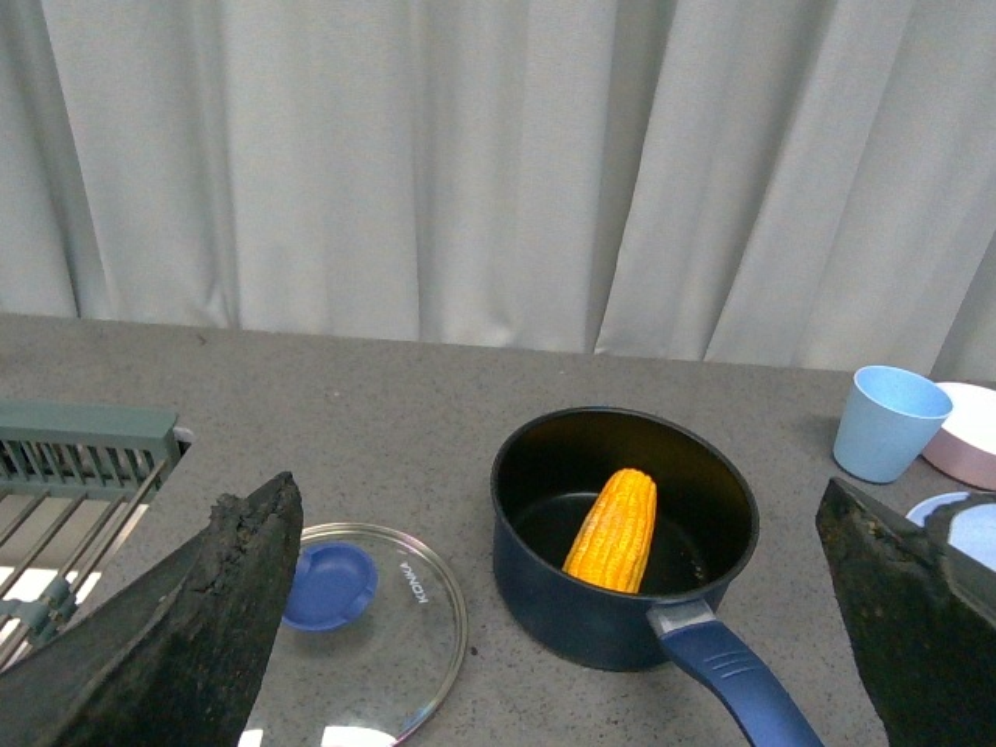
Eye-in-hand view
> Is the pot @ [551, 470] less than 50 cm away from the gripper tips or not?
Yes
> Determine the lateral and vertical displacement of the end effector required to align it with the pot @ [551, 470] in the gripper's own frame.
3.3 cm right, 23.5 cm down
